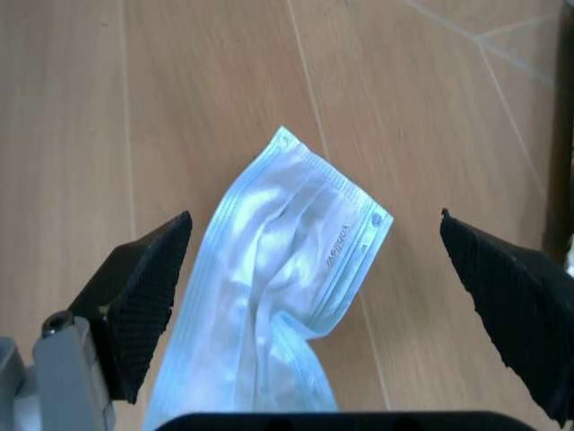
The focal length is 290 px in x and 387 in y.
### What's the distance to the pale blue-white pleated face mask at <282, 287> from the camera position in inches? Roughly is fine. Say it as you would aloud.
Seven inches.

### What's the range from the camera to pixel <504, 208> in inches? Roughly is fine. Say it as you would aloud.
Eight inches.

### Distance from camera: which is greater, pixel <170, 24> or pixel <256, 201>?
Pixel <170, 24>.

